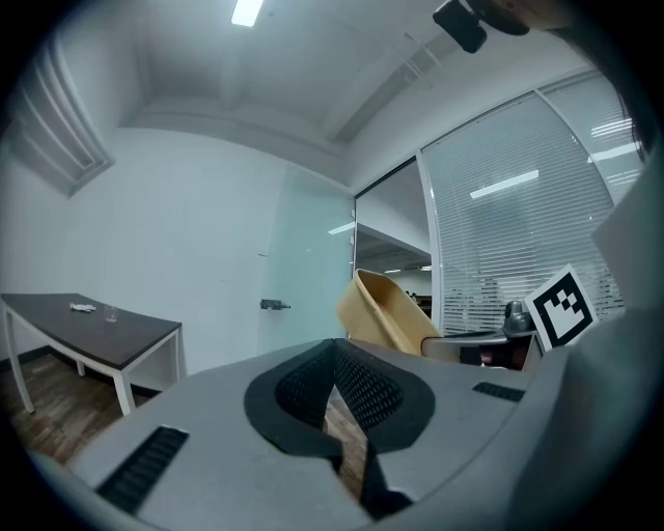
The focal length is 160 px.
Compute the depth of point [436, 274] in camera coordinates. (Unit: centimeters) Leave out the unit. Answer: 97.0
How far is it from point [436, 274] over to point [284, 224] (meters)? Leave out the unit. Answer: 1.383
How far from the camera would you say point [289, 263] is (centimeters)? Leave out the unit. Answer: 147.9
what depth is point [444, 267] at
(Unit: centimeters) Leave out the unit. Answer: 94.3
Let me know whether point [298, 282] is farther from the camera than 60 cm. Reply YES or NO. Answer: YES
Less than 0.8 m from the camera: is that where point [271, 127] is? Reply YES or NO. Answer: NO
